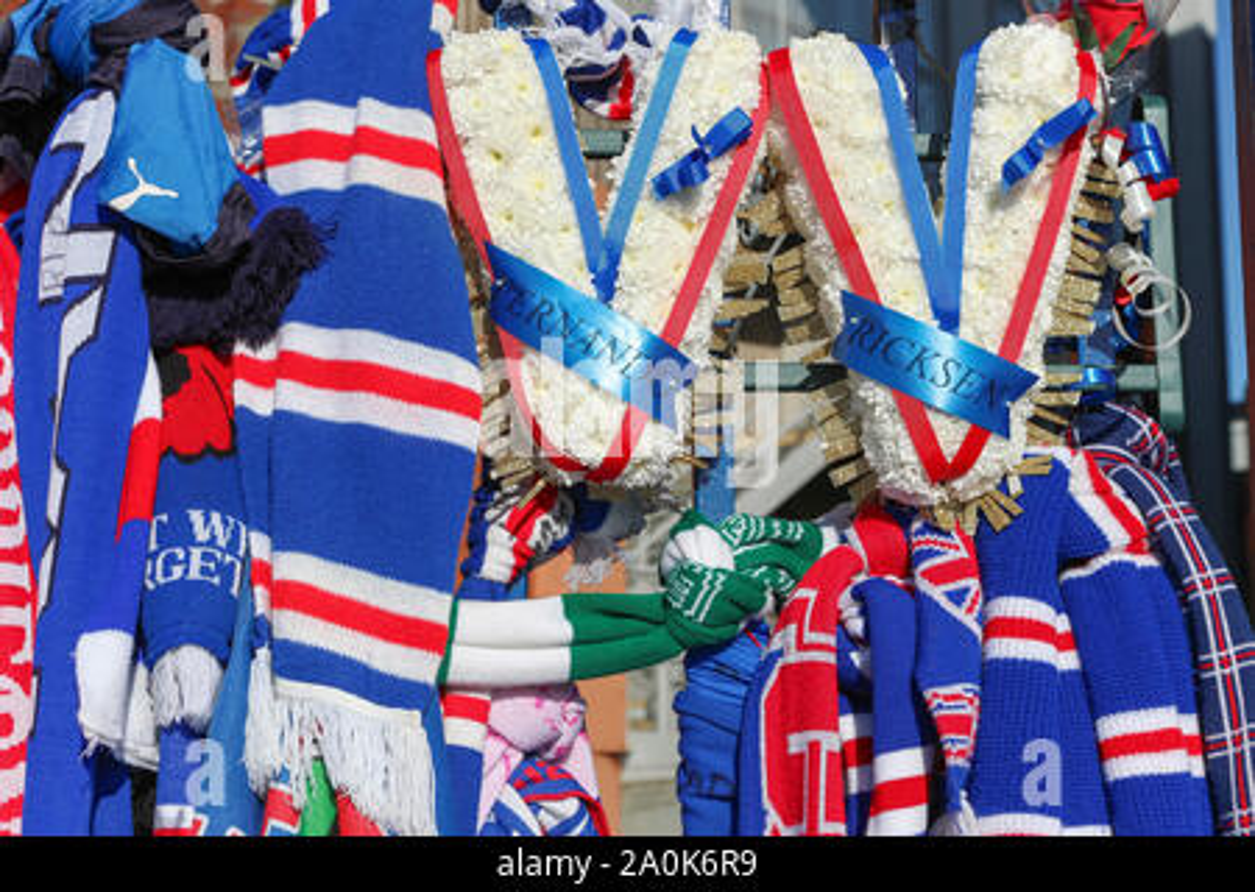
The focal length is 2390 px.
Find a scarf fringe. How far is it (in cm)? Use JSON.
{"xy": [344, 754], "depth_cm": 225.0}
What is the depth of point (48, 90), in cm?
245.3
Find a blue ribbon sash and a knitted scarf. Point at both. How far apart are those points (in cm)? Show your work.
Blue ribbon sash: pixel (587, 338), depth ~ 232.5 cm
Knitted scarf: pixel (82, 475), depth ~ 226.8 cm
Gap across the image ~ 49.6 cm
Depth gap = 232.5 - 226.8 = 5.7 cm
Straight-line distance = sqrt(gap across the image**2 + depth gap**2) = sqrt(49.6**2 + 5.7**2) = 49.9 cm
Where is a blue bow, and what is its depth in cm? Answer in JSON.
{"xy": [1044, 140], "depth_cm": 239.5}
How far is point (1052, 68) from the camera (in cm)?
243.0
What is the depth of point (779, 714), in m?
2.41
